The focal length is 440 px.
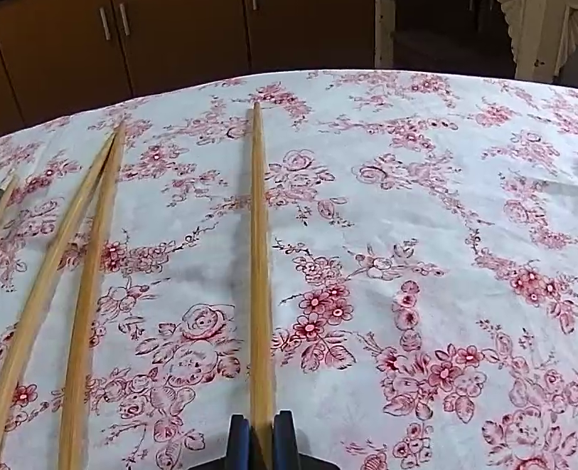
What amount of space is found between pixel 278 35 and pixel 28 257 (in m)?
1.28

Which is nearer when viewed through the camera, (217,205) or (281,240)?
(281,240)

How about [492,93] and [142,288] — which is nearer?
[142,288]

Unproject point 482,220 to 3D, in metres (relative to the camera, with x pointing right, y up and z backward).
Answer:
(0.095, 0.010, -0.203)

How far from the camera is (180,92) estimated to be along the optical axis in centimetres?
33.2

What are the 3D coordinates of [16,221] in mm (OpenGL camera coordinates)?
(-154, 14, -217)

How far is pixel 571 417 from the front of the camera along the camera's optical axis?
12.1cm

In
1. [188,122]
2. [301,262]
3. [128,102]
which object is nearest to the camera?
[301,262]

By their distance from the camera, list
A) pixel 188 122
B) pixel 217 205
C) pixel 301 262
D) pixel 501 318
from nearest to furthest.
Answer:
pixel 501 318
pixel 301 262
pixel 217 205
pixel 188 122

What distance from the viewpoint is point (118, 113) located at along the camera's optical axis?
310mm

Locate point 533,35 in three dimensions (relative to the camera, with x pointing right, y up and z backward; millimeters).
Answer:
(403, 352, -597)

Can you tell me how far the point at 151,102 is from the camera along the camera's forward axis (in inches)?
12.67

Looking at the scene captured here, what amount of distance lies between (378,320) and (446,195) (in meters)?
0.10

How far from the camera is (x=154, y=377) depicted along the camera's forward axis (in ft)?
0.45

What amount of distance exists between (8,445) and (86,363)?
1.69 inches

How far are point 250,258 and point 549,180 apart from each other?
0.630 ft

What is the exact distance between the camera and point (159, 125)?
28.9 centimetres

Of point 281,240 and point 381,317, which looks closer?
point 381,317

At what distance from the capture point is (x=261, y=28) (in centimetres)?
126.8

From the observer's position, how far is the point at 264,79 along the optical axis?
1.115ft

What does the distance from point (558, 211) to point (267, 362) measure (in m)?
0.18

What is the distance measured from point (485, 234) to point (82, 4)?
1313mm

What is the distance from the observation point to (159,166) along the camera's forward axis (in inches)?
9.72
